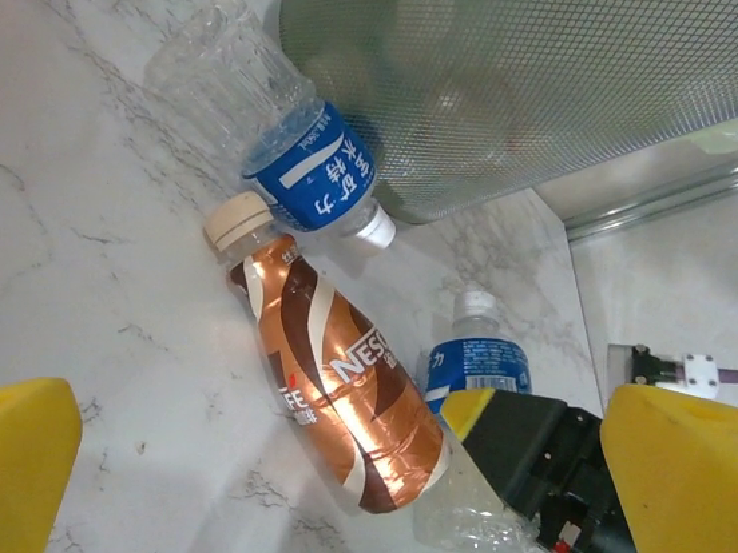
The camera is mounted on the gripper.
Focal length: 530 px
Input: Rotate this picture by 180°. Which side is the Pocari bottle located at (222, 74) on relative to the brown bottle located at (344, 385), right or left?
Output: right
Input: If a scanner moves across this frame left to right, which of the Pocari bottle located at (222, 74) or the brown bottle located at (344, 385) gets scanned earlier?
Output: the Pocari bottle
